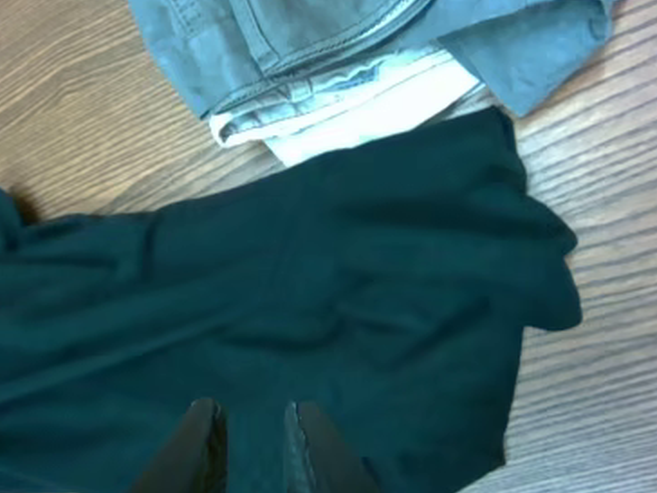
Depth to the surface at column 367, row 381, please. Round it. 34 cm
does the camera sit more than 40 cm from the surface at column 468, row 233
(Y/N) N
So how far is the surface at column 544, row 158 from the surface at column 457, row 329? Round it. 10 cm
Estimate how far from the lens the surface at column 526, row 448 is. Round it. 34 cm
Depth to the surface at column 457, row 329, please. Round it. 33 cm
